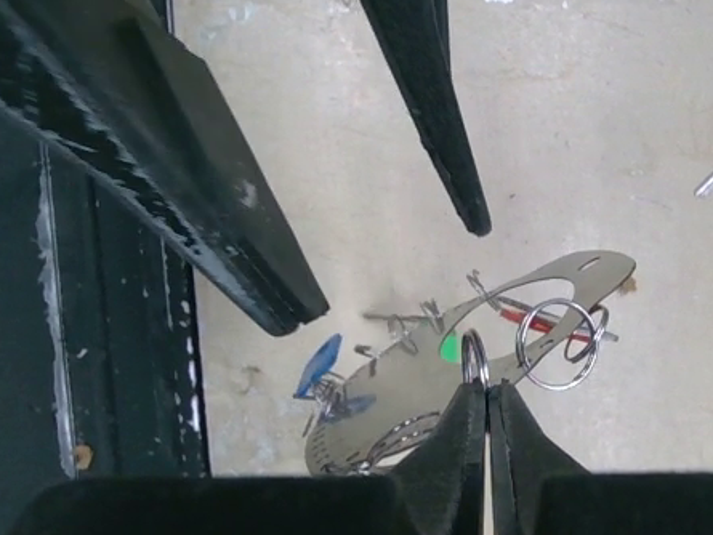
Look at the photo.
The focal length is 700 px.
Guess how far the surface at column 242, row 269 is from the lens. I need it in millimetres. Estimated at 111 millimetres.
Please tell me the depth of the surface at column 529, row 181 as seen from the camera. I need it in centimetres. The surface at column 529, row 181 sits about 40.1 centimetres away.
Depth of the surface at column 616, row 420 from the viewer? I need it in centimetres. 41.2 centimetres.
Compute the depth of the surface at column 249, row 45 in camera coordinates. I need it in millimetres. It's roughly 389 millimetres from the lens.
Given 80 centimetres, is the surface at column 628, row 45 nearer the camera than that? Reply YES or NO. YES.
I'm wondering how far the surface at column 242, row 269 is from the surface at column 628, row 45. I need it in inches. Roughly 14.5 inches in a straight line.
